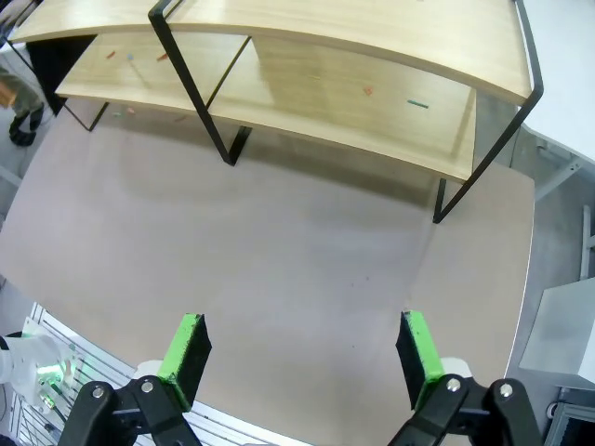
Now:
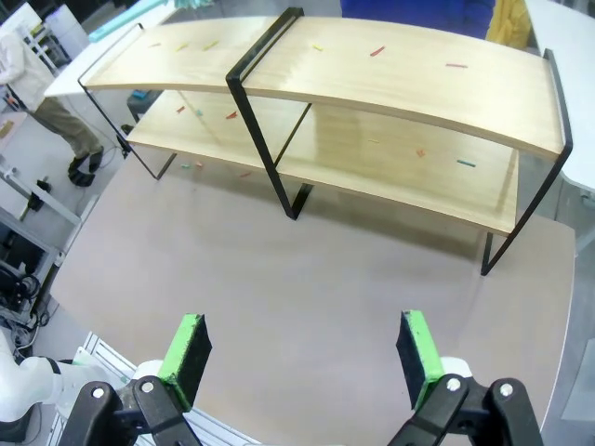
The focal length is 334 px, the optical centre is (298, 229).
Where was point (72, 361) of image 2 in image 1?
[21, 334]
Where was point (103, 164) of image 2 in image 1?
[44, 121]
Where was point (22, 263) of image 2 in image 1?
out of view
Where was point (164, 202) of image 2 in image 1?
[97, 155]
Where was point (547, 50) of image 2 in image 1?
out of view
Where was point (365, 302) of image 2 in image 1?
[310, 252]
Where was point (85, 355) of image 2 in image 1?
[32, 325]
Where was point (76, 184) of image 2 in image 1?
[18, 144]
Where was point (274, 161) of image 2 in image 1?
[206, 102]
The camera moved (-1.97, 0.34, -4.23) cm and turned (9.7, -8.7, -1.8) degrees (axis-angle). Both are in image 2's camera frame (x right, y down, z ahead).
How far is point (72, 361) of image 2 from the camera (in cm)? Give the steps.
In image 1: (21, 334)
Lens distortion: too large to triangulate
Depth by eye ≈ 78.4 cm
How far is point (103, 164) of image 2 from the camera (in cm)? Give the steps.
In image 1: (44, 121)
Lens distortion: too large to triangulate
Depth by eye ≈ 227.9 cm
